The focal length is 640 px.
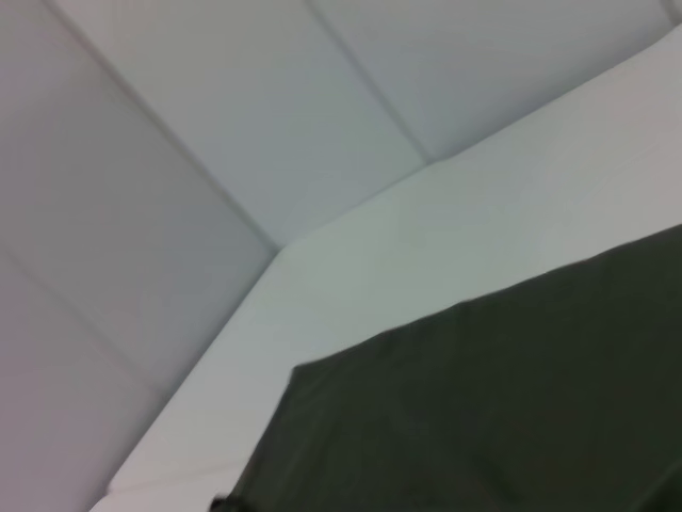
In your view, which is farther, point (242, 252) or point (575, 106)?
point (242, 252)

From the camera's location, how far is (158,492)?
769 millimetres

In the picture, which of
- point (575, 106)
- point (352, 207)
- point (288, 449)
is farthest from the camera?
point (352, 207)

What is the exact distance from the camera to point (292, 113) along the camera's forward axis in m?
1.098

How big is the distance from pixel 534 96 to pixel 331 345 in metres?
0.475

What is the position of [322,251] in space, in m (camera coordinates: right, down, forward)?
(-0.043, -0.013, 1.109)

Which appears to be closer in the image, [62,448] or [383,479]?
[383,479]

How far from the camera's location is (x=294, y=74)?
3.443ft

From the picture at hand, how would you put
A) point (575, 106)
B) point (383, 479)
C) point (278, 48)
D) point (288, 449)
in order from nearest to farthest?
point (383, 479), point (288, 449), point (575, 106), point (278, 48)

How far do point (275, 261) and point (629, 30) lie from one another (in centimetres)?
73.1

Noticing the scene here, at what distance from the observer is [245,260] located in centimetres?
125.3

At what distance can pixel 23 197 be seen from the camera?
981 millimetres

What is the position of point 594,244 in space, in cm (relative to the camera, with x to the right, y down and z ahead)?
(20.9, -1.2, 55.1)

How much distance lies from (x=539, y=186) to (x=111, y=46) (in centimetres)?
80.9

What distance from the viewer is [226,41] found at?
3.465ft

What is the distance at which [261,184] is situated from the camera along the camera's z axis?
1220mm

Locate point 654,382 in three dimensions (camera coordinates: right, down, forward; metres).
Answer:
(0.181, 0.073, 0.384)

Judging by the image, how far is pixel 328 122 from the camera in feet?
3.555

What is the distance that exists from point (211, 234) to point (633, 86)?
75.6 centimetres

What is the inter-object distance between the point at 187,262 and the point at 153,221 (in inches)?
3.62

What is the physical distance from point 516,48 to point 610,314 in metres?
0.555

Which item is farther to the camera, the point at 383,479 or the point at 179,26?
the point at 179,26

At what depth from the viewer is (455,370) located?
53.7 cm
